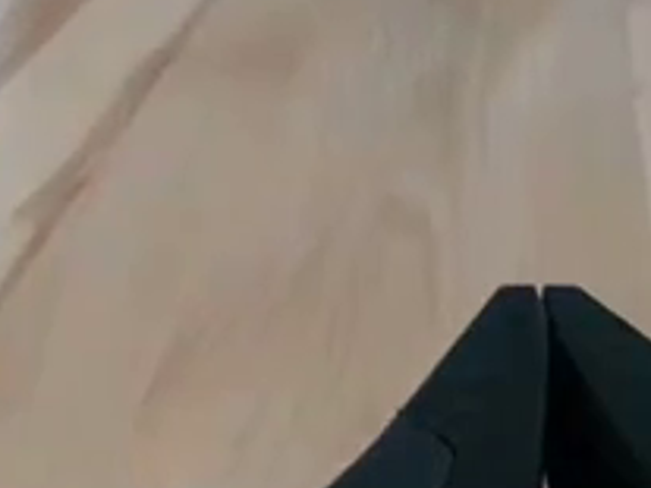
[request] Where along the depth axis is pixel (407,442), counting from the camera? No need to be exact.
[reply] 0.07 m
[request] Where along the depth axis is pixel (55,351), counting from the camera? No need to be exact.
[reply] 0.28 m
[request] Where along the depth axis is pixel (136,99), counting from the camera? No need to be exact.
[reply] 0.38 m
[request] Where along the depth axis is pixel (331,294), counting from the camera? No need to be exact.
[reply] 0.31 m
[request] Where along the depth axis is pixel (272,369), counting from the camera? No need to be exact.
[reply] 0.28 m
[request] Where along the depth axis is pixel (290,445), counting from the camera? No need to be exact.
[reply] 0.26 m
